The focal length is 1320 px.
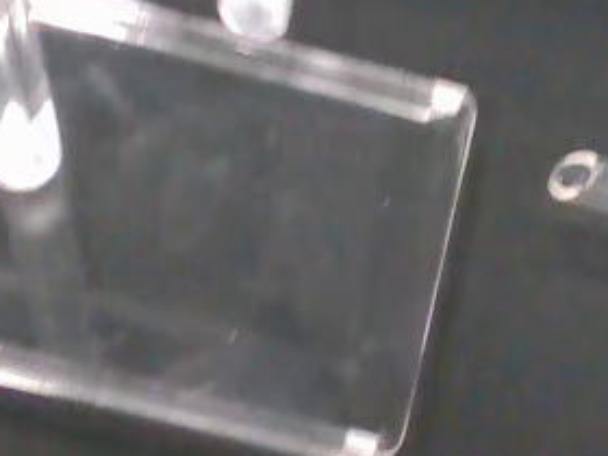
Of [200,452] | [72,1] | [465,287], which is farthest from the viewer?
[72,1]

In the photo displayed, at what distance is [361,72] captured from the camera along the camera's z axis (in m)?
0.334

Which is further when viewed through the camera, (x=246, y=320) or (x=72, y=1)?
(x=72, y=1)

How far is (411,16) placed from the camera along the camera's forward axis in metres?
0.343

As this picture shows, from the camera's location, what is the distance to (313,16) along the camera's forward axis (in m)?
0.340

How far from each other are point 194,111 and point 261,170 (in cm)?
2.2

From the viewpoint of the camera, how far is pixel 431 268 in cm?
31.3

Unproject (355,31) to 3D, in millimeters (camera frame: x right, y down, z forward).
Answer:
(13, -51, 339)

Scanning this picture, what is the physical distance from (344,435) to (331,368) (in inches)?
0.61

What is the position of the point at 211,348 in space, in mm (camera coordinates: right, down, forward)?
(-20, 27, 301)

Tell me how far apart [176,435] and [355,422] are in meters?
0.039

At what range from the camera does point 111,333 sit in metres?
0.300

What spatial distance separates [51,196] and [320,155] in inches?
2.49

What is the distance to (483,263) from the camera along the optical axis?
31.5cm

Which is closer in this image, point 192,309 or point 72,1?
point 192,309

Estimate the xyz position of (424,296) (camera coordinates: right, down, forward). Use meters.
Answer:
(0.028, 0.016, 0.310)

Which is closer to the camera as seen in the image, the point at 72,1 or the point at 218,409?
the point at 218,409

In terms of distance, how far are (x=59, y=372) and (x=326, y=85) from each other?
95 millimetres

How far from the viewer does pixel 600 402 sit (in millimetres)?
303

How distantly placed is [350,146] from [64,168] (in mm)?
68

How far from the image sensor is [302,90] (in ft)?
1.083

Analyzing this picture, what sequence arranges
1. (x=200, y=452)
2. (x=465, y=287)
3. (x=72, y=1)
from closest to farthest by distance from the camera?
(x=200, y=452), (x=465, y=287), (x=72, y=1)

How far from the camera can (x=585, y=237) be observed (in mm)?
320
